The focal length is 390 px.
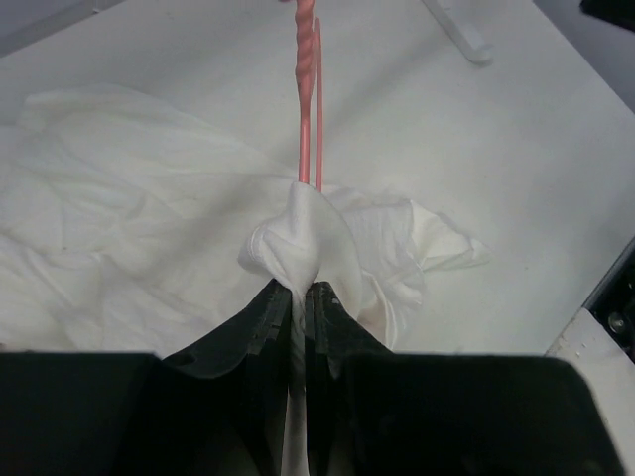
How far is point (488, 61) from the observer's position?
597 millimetres

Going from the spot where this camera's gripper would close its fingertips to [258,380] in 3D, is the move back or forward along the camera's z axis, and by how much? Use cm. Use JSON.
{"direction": "back", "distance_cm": 7.6}

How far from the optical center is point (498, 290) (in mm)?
513

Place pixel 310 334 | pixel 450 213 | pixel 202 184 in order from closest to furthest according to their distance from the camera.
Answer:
pixel 310 334, pixel 202 184, pixel 450 213

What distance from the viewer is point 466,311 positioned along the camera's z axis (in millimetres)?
496

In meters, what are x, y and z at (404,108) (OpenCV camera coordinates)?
(0.127, -0.190, 0.542)

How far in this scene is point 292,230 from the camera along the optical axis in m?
0.139

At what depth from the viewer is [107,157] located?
434mm

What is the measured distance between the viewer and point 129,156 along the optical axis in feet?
1.442

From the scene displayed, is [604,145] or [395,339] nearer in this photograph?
[395,339]

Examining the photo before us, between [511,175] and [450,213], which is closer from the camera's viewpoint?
[450,213]

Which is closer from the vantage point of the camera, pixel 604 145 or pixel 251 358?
pixel 251 358

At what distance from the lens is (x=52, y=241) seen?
1.329 ft

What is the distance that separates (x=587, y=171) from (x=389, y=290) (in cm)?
39.7

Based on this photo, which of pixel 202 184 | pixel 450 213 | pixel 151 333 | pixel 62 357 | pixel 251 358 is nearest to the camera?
pixel 62 357

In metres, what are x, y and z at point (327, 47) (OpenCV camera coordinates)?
(0.020, -0.275, 0.537)

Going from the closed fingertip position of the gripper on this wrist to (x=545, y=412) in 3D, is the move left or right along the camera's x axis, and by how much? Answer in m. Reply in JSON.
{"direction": "right", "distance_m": 0.024}

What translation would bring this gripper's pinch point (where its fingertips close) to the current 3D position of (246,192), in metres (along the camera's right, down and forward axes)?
(-0.075, -0.078, 0.314)

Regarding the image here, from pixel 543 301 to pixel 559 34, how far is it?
1.516ft

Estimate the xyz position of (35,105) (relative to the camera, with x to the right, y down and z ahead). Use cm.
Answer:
(-31.4, -15.6, 43.1)

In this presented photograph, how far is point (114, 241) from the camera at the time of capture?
16.52 inches

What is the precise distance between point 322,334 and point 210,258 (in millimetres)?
369

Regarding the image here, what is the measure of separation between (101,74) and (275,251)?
0.450 meters

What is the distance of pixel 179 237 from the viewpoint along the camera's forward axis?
0.436 m

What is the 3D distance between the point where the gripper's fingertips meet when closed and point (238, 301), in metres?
0.301

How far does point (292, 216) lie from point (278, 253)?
0.050 ft

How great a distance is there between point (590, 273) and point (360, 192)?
361 mm
